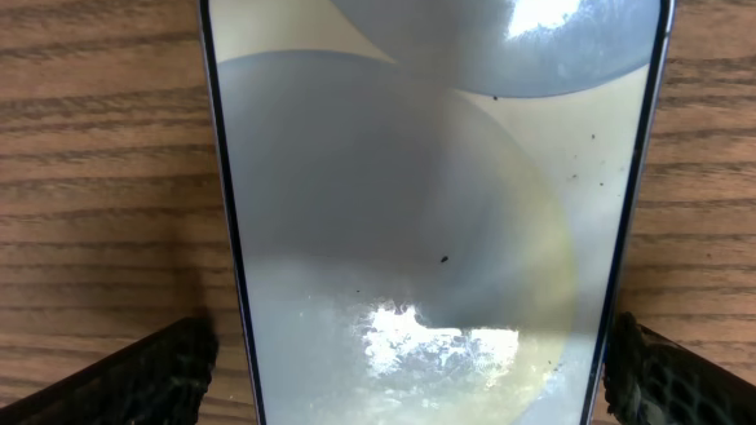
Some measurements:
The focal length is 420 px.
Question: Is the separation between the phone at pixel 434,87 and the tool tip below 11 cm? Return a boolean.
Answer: true

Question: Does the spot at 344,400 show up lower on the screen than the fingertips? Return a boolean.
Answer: true

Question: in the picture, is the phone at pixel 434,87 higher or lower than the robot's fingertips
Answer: higher

